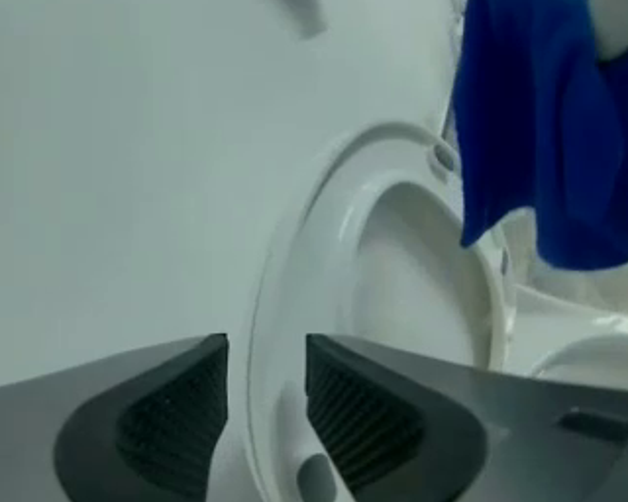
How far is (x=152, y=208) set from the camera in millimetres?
317

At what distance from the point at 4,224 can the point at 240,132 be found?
32.8 cm

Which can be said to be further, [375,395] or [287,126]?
[287,126]

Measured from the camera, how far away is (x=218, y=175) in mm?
389

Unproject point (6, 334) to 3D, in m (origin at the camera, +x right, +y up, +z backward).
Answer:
(-0.292, -0.100, -0.202)

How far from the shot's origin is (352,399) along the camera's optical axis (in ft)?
0.301

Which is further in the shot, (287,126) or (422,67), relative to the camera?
(422,67)

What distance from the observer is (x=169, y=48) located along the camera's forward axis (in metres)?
0.297

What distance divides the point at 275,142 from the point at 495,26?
0.421 meters

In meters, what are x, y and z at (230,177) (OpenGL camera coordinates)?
(-0.120, 0.105, -0.405)

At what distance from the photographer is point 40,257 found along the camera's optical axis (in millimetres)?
224

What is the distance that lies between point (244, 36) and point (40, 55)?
0.311 m

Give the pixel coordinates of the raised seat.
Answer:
(393,261)

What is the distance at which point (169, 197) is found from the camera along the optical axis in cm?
33.4

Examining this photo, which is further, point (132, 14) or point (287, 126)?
point (287, 126)

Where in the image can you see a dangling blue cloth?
(550, 132)

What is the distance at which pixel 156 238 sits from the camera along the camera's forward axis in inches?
12.85

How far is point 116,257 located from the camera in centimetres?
29.0

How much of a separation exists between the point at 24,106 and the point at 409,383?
365 millimetres
